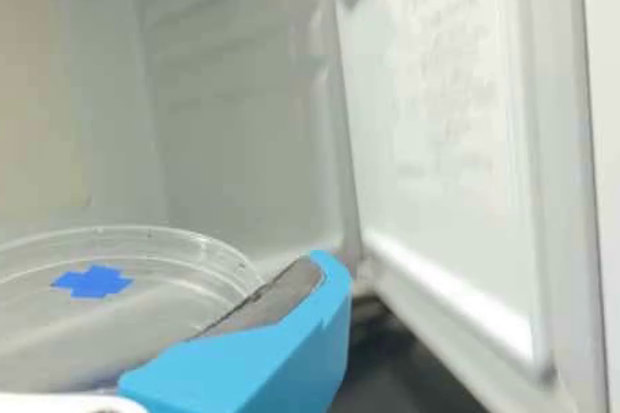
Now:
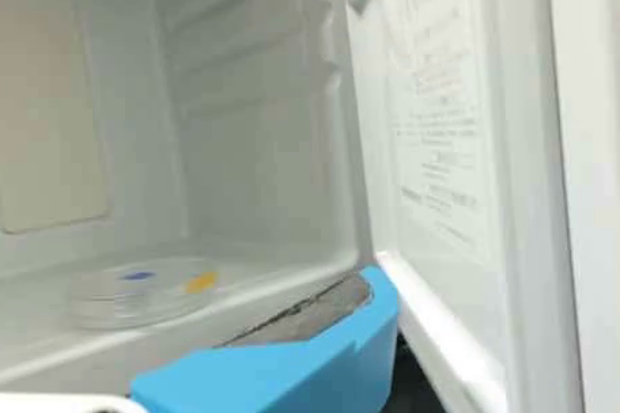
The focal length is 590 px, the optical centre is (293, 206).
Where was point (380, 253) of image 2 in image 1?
[369, 230]
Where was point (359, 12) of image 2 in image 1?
[350, 7]
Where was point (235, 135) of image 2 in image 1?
[217, 126]
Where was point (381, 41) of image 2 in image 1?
[379, 31]
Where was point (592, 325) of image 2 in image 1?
[615, 234]
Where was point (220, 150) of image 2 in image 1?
[201, 141]
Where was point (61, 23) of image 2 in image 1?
[42, 15]
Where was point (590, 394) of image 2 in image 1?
[612, 292]
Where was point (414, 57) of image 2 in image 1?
[420, 41]
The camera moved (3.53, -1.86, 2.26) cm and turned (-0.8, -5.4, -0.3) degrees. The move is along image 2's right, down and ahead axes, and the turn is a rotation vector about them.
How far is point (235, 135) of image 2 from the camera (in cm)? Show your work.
Same point in image 1: (217, 126)
Lens distortion: small
With the camera's turn undone = (217, 126) rotated by (0.8, 5.4, 0.3) degrees = (273, 118)
Disparity in x = 273 - 235 = 38 px
Pixels from centre = 273 - 293 = -20 px
Depth = (focal length * move right - pixels from centre * move ahead) / disparity = (590 * 3.53 - (-20) * 2.26) / 38 = (2082.7 - (-45.2)) / 38 = 2127.9 / 38 = 56.0 cm
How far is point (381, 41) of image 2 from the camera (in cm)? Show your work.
Same point in image 1: (379, 31)
Lens distortion: small
With the camera's turn undone = (379, 31) rotated by (0.8, 5.4, 0.3) degrees = (438, 19)
Disparity in x = 438 - 381 = 57 px
Pixels from centre = 438 - 293 = 145 px
Depth = (focal length * move right - pixels from centre * move ahead) / disparity = (590 * 3.53 - 145 * 2.26) / 57 = (2082.7 - 327.7) / 57 = 1755 / 57 = 30.8 cm
